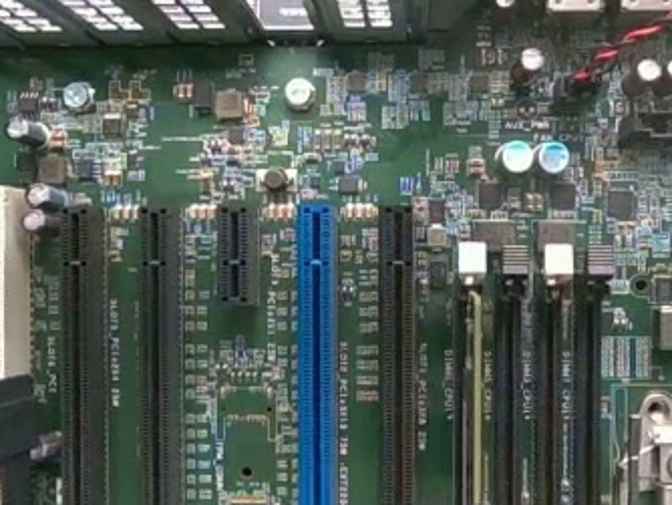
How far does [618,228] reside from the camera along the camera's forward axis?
0.662ft

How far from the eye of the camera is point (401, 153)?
208 mm

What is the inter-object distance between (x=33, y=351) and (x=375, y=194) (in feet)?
0.33

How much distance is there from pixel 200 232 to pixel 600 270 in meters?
0.10

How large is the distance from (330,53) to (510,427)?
0.356 feet

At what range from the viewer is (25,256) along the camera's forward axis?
21.3 centimetres

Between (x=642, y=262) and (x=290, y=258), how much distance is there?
0.302 ft

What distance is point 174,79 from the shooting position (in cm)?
21.4

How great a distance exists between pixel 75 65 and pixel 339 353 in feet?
0.34

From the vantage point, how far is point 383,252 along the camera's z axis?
0.661ft

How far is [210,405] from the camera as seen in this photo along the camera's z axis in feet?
0.70

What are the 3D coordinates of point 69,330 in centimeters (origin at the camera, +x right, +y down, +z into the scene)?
(-6.9, 2.0, 21.0)

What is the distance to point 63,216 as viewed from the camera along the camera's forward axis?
0.678 feet

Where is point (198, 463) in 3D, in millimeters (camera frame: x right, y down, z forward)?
(-36, 56, 213)

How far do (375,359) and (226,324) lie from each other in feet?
0.13

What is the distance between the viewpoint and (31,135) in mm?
208

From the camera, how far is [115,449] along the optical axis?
215 millimetres

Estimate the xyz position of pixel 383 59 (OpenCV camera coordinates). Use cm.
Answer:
(1.3, -5.1, 20.9)
